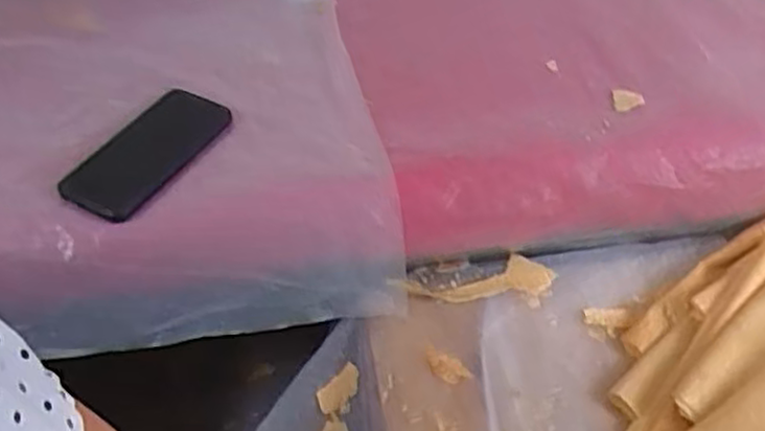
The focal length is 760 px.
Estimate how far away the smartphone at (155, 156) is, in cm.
71.0
